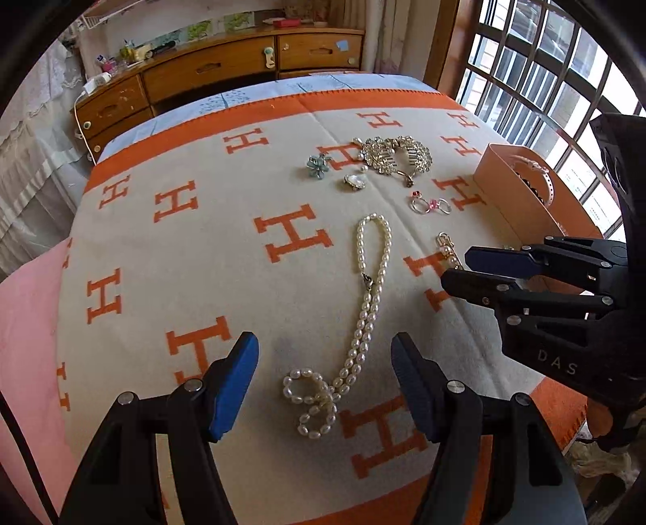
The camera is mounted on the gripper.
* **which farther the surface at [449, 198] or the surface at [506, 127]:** surface at [506, 127]
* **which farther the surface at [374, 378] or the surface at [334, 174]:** surface at [334, 174]
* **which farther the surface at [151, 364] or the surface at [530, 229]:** surface at [530, 229]
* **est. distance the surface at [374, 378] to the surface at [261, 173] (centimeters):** 19.4
